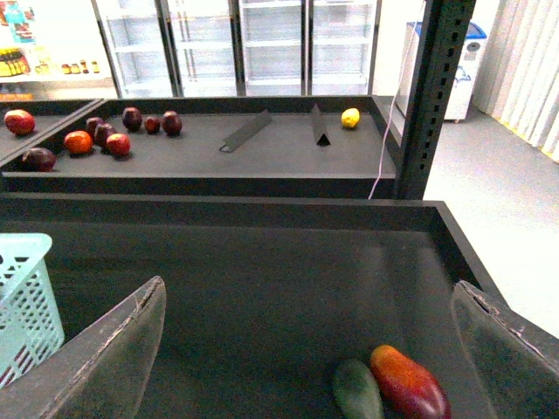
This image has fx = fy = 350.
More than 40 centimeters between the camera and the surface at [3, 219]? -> yes
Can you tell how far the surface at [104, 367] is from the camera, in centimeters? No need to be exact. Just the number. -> 7
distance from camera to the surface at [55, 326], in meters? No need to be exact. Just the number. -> 0.54
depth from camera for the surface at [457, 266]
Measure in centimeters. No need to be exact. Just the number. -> 66
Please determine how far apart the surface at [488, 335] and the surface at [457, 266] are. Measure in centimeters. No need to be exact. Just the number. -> 64
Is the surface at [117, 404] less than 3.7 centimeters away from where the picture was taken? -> no
